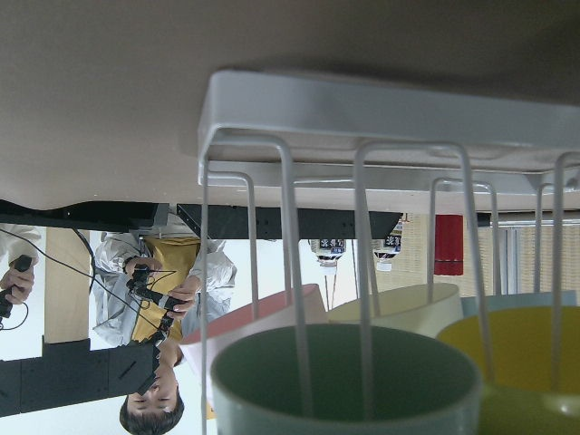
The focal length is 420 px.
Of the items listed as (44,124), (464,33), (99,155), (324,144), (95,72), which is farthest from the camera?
(99,155)

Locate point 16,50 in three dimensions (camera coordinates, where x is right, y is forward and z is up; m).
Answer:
(-0.063, 0.096, 0.039)

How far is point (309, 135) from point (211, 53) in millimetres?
82

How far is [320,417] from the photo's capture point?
152mm

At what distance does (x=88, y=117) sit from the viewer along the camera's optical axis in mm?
151

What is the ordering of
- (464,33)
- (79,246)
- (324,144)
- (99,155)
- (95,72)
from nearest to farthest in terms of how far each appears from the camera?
1. (464,33)
2. (95,72)
3. (324,144)
4. (99,155)
5. (79,246)

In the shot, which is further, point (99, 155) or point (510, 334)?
point (99, 155)

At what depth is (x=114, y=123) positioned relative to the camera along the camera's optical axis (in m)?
0.159

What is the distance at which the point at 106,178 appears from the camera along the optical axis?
30.3 cm

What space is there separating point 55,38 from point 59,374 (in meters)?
1.110

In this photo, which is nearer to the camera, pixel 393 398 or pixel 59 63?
pixel 59 63

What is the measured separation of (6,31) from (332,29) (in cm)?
6.7

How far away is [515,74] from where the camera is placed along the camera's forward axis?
0.109m

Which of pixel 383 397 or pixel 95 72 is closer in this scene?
pixel 95 72

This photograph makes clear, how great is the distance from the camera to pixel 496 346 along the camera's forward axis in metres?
0.170

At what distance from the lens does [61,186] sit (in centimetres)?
34.6

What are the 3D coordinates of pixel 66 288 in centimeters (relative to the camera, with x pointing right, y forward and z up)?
(-54.3, 102.1, -16.7)

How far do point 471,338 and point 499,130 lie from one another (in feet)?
0.277

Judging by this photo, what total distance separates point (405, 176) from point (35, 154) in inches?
8.05

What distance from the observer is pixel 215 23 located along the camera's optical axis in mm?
84

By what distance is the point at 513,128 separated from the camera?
0.126 metres

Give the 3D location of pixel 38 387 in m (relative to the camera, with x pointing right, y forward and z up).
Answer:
(-0.583, 0.971, -0.388)

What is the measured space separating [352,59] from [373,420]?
0.116 m
